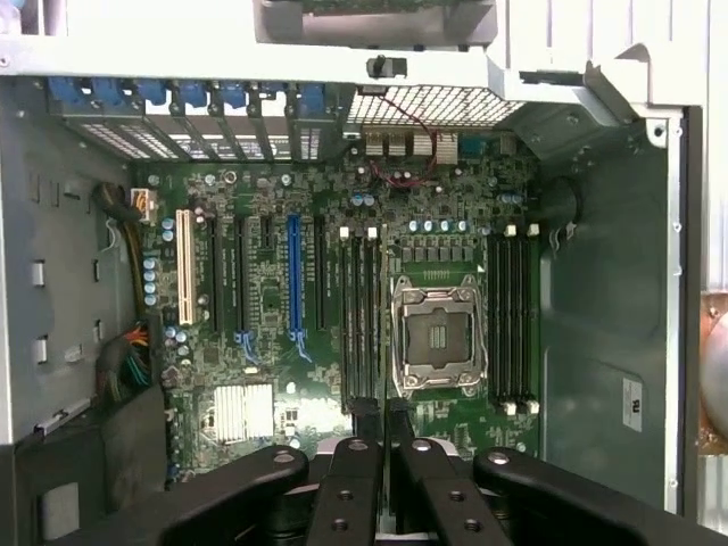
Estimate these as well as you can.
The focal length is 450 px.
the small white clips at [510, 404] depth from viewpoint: 368mm
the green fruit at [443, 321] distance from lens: no green fruit in this image
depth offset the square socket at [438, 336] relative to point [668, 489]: 131mm
